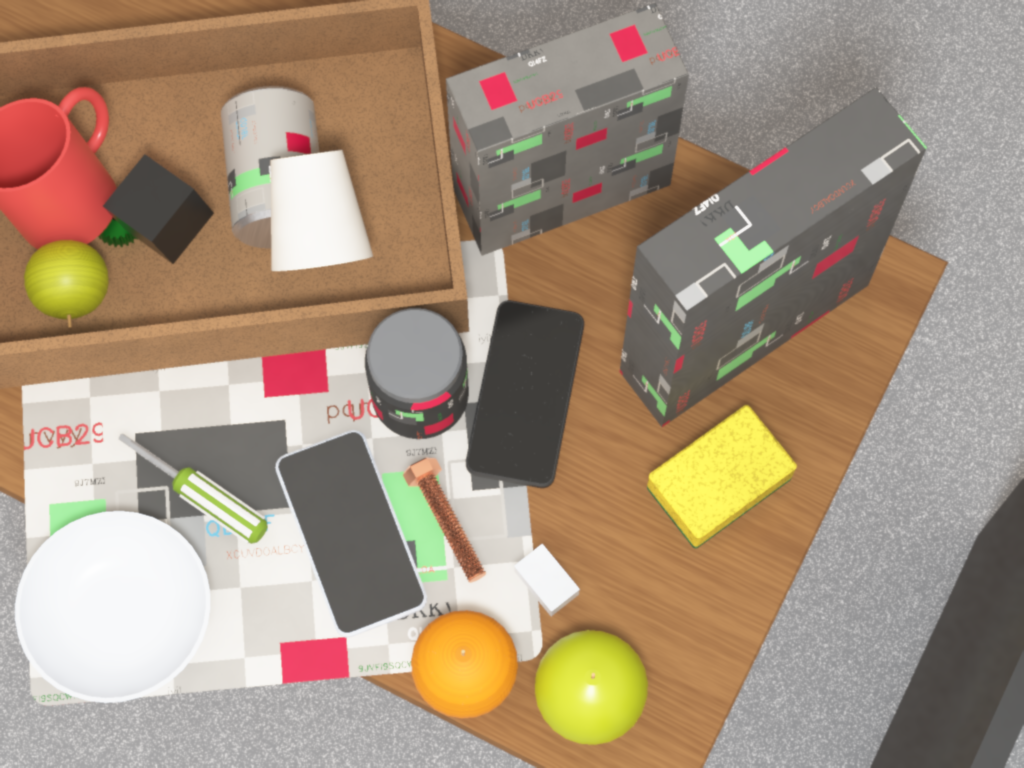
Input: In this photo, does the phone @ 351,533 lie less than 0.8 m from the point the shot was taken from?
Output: no
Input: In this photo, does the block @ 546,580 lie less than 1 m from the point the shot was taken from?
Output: no
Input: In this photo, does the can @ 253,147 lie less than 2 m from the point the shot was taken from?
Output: yes
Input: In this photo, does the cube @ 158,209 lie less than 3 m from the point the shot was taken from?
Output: yes
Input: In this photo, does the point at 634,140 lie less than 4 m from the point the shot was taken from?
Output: yes
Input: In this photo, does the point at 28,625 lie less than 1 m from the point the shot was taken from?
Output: no
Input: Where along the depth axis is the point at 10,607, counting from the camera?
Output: 2.35 m
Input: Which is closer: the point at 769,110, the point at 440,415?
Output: the point at 440,415
